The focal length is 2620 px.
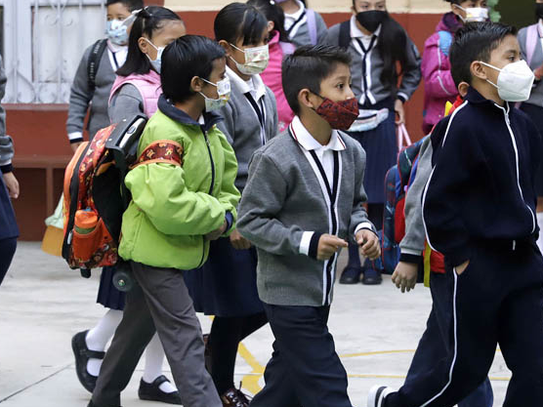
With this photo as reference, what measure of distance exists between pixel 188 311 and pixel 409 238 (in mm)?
935

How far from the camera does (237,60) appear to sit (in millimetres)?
10768

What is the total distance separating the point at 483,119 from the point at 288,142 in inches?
27.8

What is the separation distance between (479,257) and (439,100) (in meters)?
9.13

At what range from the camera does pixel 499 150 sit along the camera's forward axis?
875cm

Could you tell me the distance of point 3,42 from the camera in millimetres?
21102

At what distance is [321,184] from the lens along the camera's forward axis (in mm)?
8616

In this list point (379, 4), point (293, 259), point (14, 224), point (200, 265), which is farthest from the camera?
point (379, 4)

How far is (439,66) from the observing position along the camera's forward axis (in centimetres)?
1770

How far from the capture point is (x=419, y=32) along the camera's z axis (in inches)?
777

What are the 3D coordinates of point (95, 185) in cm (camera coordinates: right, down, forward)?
(-66, -7, 982)

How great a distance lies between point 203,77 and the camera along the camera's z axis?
969 centimetres

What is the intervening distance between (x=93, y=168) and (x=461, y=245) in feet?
5.42

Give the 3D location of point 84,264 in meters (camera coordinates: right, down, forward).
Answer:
(-0.71, 0.23, 9.96)

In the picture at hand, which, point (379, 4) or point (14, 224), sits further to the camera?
point (379, 4)

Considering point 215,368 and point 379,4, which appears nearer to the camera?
point 215,368

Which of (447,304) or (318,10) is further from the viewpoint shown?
(318,10)

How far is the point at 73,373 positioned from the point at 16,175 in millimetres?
7994

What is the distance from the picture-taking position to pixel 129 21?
1562 centimetres

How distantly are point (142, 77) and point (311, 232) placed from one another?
266 cm

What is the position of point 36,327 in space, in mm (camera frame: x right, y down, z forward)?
(-1326, 700, 14762)

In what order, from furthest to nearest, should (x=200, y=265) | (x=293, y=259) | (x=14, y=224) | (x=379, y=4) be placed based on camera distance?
1. (x=379, y=4)
2. (x=14, y=224)
3. (x=200, y=265)
4. (x=293, y=259)

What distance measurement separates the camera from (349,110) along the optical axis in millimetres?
8589
